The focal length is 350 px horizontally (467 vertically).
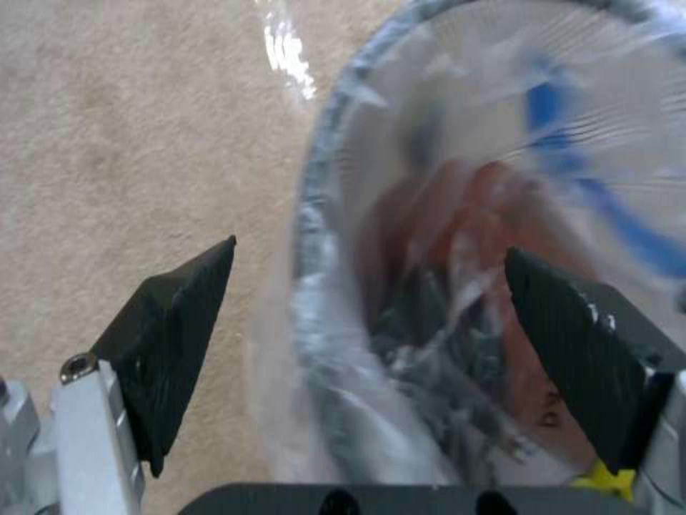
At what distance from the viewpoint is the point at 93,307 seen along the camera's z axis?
37.1 centimetres

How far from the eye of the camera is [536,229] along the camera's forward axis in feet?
0.80

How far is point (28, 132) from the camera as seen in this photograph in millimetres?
428

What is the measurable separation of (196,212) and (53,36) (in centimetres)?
30.0

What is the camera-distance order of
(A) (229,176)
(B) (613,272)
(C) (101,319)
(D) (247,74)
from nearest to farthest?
1. (B) (613,272)
2. (C) (101,319)
3. (A) (229,176)
4. (D) (247,74)

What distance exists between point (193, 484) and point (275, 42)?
1.389ft

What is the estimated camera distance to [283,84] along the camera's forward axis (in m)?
0.47

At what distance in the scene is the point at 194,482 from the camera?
338 millimetres

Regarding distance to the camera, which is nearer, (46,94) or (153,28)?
(46,94)

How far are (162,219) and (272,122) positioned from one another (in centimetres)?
16.0

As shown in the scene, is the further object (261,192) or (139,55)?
(139,55)

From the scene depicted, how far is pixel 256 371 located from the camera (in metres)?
0.37

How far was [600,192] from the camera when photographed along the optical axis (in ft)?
0.69

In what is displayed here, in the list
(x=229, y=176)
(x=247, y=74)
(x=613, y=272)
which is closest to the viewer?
(x=613, y=272)

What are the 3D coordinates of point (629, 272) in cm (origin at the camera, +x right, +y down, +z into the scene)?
(17.0, 0.7, 20.7)

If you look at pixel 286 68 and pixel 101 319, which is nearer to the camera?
pixel 101 319

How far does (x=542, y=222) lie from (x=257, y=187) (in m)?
0.31

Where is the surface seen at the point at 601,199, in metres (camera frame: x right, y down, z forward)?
(0.156, -0.026, 0.211)

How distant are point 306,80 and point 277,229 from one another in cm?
17.0

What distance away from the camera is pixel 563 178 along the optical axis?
0.733 ft

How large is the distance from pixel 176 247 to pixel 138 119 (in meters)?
0.15

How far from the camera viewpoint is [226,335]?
0.37 meters

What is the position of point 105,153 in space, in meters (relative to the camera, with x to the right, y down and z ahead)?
(-0.291, -0.095, 0.425)
